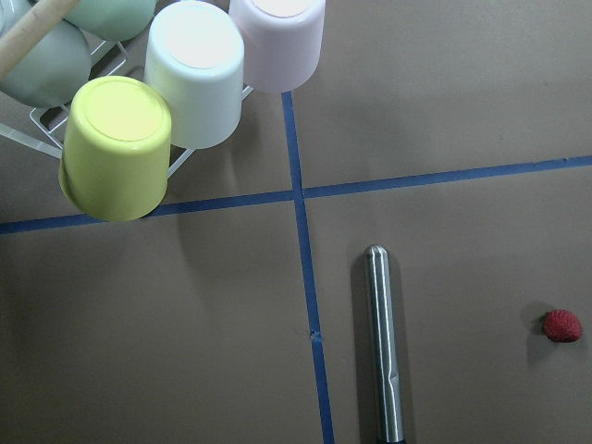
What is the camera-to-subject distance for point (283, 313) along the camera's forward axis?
0.401m

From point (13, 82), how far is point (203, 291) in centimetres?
22.1

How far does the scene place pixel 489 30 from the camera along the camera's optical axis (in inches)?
16.75

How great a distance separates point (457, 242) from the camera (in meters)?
0.411

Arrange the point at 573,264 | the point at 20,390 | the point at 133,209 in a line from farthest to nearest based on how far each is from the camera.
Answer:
the point at 573,264
the point at 20,390
the point at 133,209

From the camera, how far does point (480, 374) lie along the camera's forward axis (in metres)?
0.403

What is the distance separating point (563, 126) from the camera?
16.60 inches

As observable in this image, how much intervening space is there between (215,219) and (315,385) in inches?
7.08

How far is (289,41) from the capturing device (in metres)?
0.287

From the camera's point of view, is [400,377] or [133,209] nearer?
[133,209]

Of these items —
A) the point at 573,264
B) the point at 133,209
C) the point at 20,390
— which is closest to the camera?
the point at 133,209

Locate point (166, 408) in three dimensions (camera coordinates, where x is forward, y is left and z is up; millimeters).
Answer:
(391, 118, -167)

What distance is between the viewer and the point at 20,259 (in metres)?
0.395

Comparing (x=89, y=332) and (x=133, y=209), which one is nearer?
(x=133, y=209)

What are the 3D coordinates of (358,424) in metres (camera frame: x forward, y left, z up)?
(0.396, -0.057, -0.184)

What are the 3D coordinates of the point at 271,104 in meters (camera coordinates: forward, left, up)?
(0.413, 0.024, 0.115)

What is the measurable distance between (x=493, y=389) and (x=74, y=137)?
0.406 m

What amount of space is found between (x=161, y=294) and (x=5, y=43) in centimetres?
23.3

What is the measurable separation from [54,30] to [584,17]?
19.03 inches

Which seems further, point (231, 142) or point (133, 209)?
point (231, 142)

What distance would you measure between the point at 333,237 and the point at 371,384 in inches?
5.54

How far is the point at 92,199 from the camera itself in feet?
0.951

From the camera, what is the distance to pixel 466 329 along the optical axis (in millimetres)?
406
